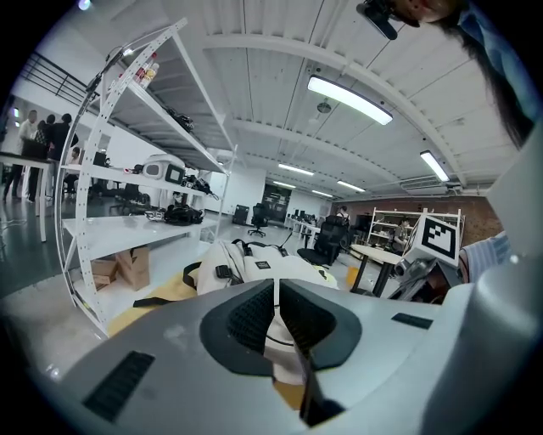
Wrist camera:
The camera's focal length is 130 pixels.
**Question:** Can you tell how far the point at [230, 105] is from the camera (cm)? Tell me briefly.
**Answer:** The depth of the point at [230, 105] is 211.4 centimeters.

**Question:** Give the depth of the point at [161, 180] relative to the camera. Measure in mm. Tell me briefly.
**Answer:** The range from the camera to the point at [161, 180] is 804 millimeters.

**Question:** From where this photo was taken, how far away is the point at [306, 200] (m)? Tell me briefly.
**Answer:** The camera is separated from the point at [306, 200] by 5.285 meters.

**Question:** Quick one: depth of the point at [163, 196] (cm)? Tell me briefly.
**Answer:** Seen from the camera, the point at [163, 196] lies at a depth of 219.5 centimeters.

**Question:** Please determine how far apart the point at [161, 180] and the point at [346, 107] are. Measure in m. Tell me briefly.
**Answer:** The estimated distance from the point at [346, 107] to the point at [161, 180] is 2.685 meters.

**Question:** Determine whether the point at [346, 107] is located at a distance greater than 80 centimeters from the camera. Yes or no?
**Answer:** Yes

